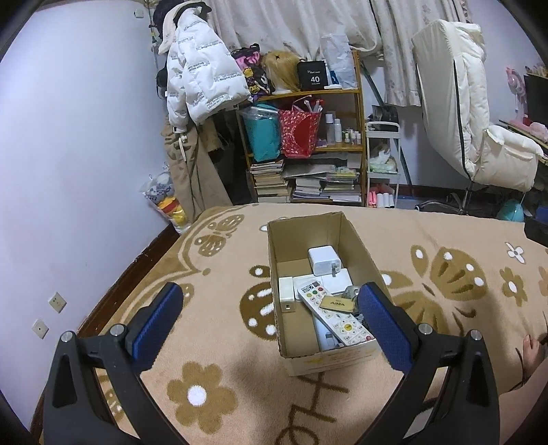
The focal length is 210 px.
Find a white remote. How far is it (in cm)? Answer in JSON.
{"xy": [337, 320], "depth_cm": 26.9}
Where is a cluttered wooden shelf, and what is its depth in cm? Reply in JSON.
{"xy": [356, 137], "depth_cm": 104.4}
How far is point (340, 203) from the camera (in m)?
1.271
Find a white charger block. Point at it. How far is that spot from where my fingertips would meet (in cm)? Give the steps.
Where the fingertips would meet: at (270, 278), depth ≈ 13.1 cm
White charger block: at (322, 261), depth ≈ 36.7 cm
Forward = object depth - fingertip depth = 36.7 - 13.1 = 23.6 cm
Right of the fingertips ≈ 9.2 cm
Down from the fingertips ≈ 3.2 cm
Distance = √(forward² + right² + down²) = √(23.6² + 9.2² + 3.2²) = 25.5 cm
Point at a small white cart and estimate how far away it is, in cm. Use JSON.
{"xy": [382, 164], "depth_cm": 102.9}
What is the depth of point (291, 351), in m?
0.279
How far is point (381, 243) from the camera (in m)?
0.442
